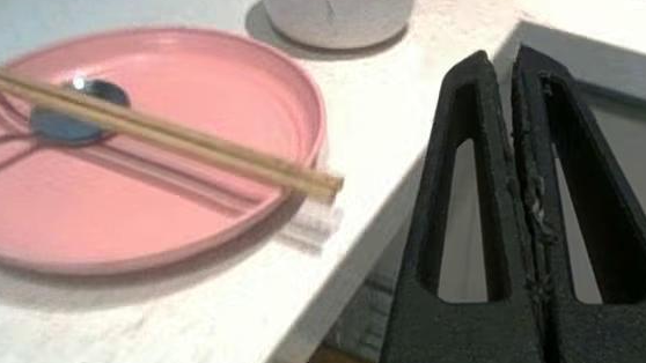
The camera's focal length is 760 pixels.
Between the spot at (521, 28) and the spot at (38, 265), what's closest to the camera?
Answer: the spot at (38, 265)
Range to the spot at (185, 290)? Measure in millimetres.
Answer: around 351 mm
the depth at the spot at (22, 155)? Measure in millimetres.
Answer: around 410 mm
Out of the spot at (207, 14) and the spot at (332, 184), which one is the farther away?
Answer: the spot at (207, 14)
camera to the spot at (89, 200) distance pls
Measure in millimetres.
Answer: around 387 mm
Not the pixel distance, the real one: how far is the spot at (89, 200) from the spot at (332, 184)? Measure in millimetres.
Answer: around 120 mm
